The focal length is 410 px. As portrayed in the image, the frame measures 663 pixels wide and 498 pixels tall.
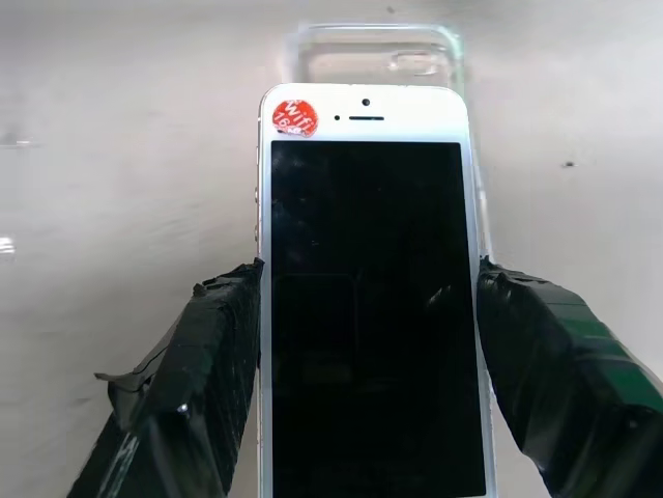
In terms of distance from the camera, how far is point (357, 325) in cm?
9.7

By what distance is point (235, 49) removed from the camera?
0.132 metres

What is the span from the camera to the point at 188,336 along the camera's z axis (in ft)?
0.213

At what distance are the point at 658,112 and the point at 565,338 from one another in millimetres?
139

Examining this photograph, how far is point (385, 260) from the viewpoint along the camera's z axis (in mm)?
101

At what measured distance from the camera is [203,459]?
0.061 m

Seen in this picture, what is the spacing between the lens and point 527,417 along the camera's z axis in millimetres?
72

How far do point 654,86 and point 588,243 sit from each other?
0.072 meters

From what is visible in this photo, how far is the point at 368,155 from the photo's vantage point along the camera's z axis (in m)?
0.108

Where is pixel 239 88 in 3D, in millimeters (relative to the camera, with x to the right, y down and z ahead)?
(-28, -51, 130)

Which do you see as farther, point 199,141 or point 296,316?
point 199,141

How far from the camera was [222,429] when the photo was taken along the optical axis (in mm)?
66

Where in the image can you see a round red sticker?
(293,117)

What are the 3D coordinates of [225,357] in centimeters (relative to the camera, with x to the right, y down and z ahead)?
(-1.6, 1.8, 6.7)

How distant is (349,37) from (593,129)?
3.66 inches

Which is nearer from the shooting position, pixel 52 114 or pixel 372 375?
pixel 372 375

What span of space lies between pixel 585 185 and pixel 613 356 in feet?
0.332
